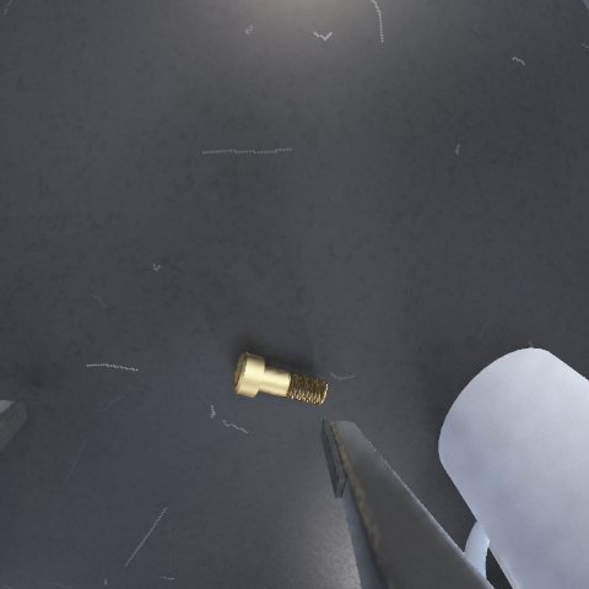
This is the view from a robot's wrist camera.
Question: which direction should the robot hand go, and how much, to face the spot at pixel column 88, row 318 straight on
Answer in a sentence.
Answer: Relative to where the gripper currently aims, the spot at pixel column 88, row 318 lies 1 inch to the left and 1 inch up.

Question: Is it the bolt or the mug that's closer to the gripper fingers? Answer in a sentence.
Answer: Looking at the bolt and the mug, the one closer to the robot's fingers is the bolt.

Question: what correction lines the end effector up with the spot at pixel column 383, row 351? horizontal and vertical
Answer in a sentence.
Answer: To face the spot at pixel column 383, row 351 head-on, the hand should translate 3 inches to the right and 1 inch up.

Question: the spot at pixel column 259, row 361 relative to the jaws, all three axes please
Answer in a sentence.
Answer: Measured from the fingertips in the gripper frame, the spot at pixel column 259, row 361 lies 1 inch to the right, 1 inch up and 0 inches forward.

